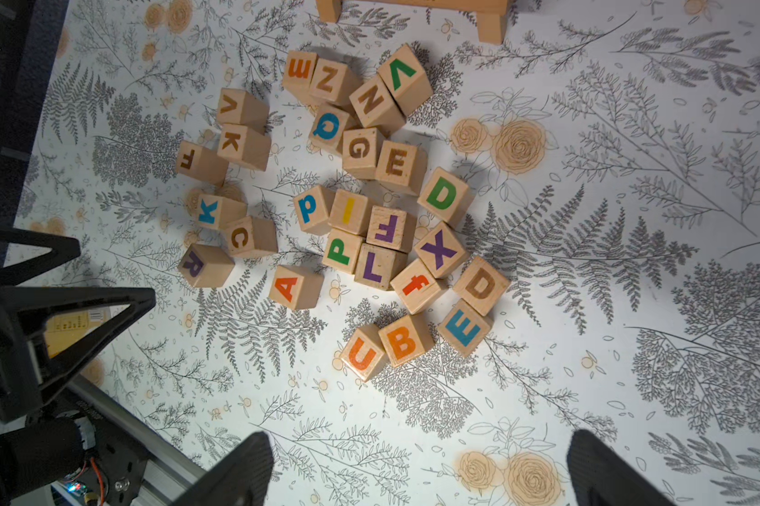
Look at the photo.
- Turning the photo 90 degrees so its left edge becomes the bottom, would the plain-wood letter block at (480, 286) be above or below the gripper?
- above
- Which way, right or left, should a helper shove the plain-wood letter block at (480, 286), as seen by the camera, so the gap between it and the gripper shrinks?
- left
